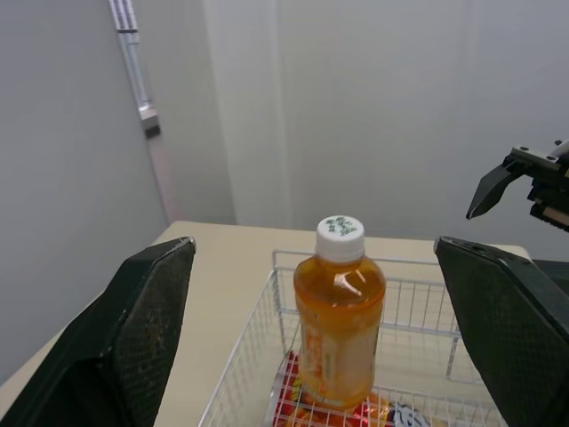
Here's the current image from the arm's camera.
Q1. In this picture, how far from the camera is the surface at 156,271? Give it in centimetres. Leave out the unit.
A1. 7.3

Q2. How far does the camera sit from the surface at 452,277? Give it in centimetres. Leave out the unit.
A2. 9.2

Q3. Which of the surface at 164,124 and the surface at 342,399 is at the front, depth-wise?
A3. surface at 342,399

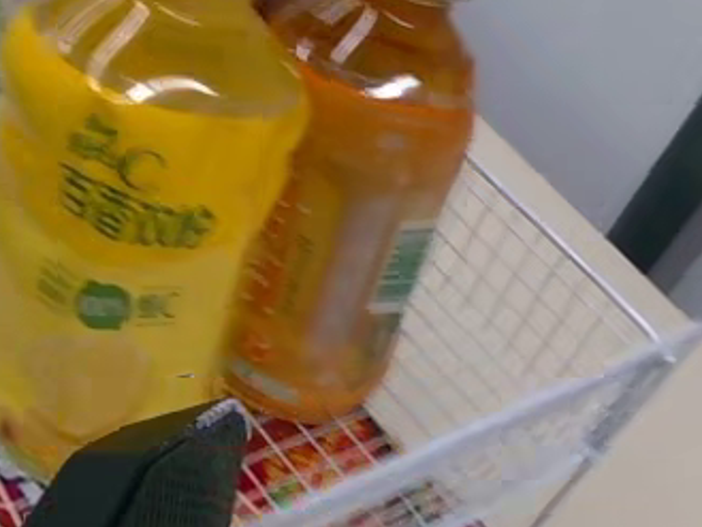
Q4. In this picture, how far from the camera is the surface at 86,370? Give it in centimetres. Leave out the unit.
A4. 19.8

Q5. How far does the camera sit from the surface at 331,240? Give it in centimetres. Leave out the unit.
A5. 23.9

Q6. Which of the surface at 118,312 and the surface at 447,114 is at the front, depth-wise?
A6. surface at 118,312

